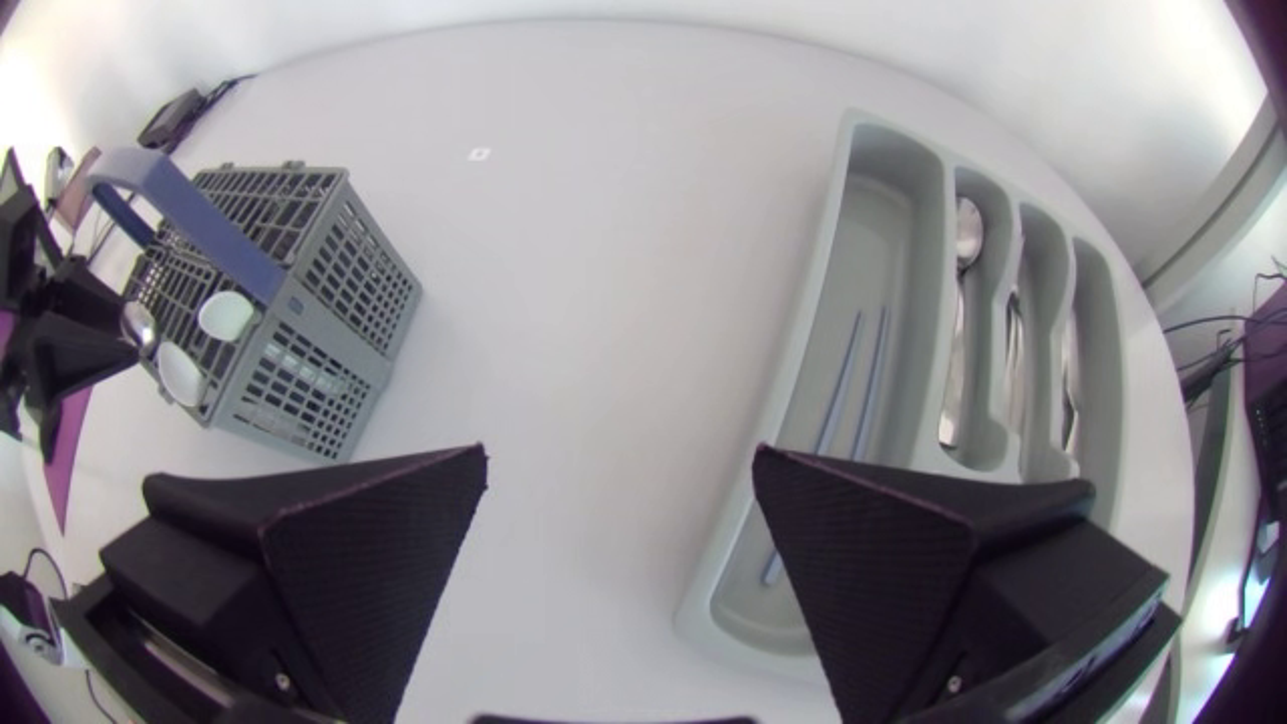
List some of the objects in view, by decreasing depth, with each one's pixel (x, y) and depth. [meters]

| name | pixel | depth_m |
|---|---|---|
| metal spoon | [970, 234] | 0.270 |
| gray cutlery tray | [861, 377] | 0.254 |
| gray dishwasher cutlery basket | [334, 300] | 0.211 |

